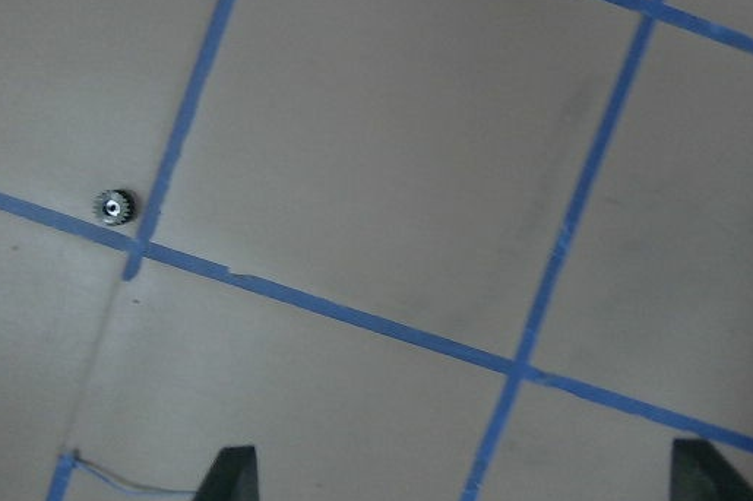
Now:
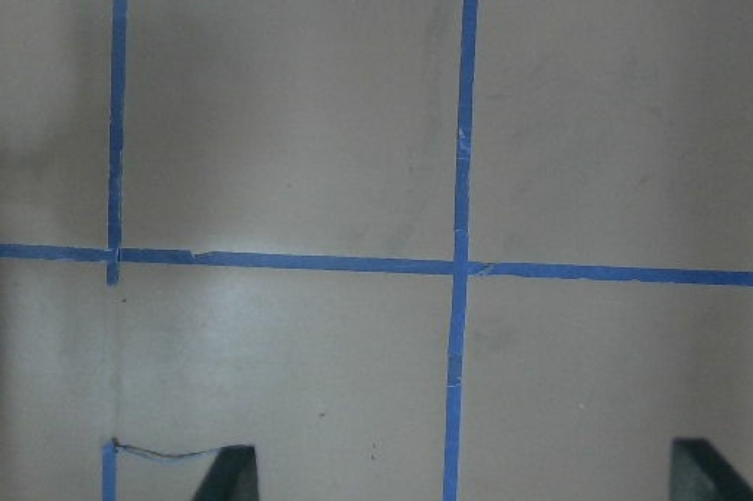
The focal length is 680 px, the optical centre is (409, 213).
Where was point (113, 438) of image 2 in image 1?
[75, 450]
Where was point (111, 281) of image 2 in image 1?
[128, 275]
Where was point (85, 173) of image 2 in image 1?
[134, 145]
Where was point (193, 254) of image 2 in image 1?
[230, 273]
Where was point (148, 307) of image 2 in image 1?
[161, 316]
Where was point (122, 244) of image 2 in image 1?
[153, 238]
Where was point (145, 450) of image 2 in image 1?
[109, 472]
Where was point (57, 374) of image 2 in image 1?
[32, 361]
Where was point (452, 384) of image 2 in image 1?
[470, 491]
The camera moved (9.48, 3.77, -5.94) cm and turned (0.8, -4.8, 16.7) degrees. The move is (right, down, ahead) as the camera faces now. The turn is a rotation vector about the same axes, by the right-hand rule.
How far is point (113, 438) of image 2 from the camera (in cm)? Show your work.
Same point in image 1: (75, 450)
Lens distortion: small
Without the rotation = (75, 450) rotated by (-0.8, 4.8, -16.7) degrees = (221, 529)
Disparity in x = 221 - 113 = 108 px
Pixels from centre = 221 - 409 = -188 px
Depth = (focal length * move right - pixels from centre * move ahead) / disparity = (680 * 9.48 - (-188) * (-5.94)) / 108 = (6446.4 - 1116.72) / 108 = 5329.68 / 108 = 49.3 cm
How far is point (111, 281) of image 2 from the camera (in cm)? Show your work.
Same point in image 1: (128, 275)
Lens distortion: small
Without the rotation = (128, 275) rotated by (-0.8, 4.8, -16.7) degrees = (221, 351)
Disparity in x = 221 - 111 = 110 px
Pixels from centre = 221 - 409 = -188 px
Depth = (focal length * move right - pixels from centre * move ahead) / disparity = (680 * 9.48 - (-188) * (-5.94)) / 110 = (6446.4 - 1116.72) / 110 = 5329.68 / 110 = 48.5 cm
